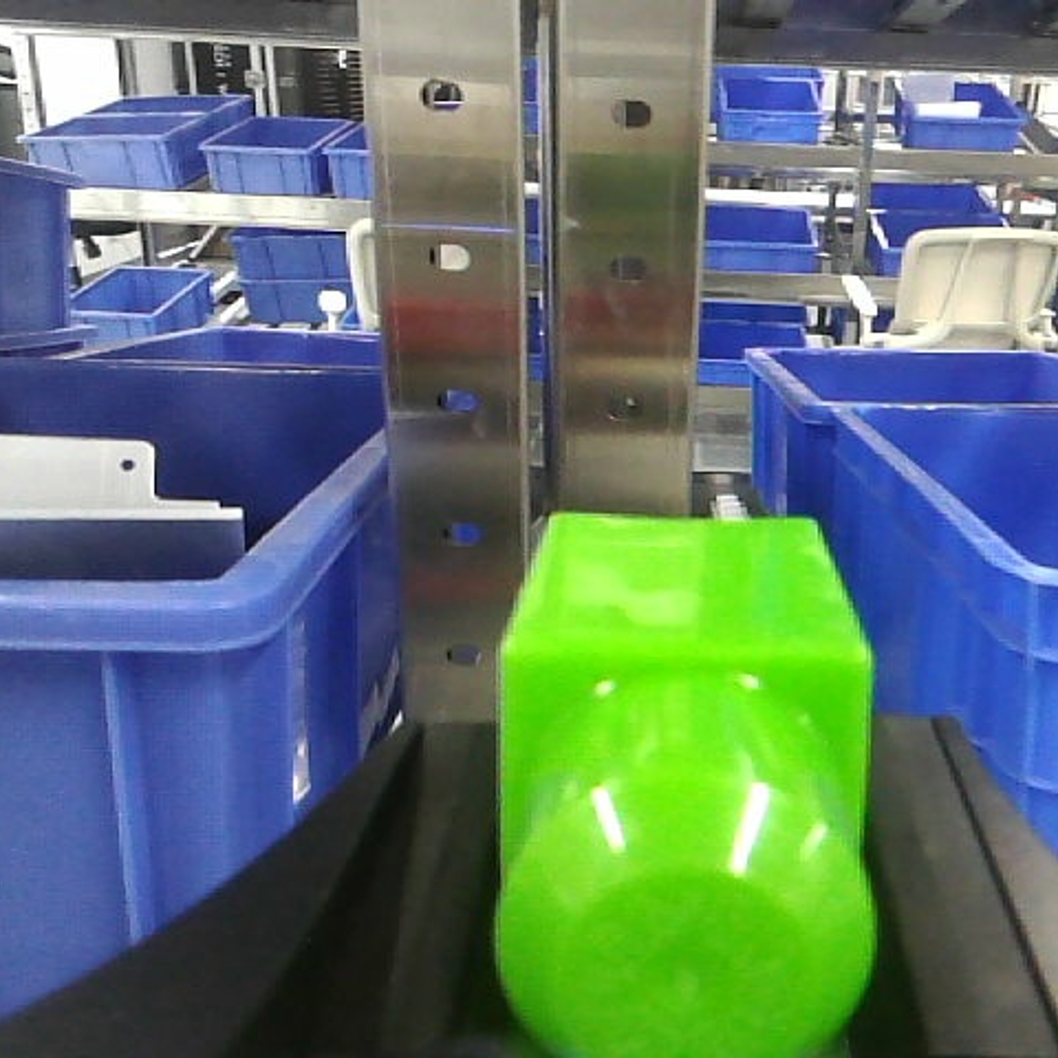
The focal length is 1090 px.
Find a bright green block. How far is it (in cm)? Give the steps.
Position in the image: (688, 673)
Endpoints: (503, 786), (865, 786)
Size in the image = 865 − 503 = 362 px
Real size ≈ 3.1 cm
Depth = focal length × real size ÷ size in the image = 1090 × 3.1 ÷ 362 = 9.3 cm
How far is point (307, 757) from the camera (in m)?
0.374
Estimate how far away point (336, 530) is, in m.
0.363
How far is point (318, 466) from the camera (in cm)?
74.5
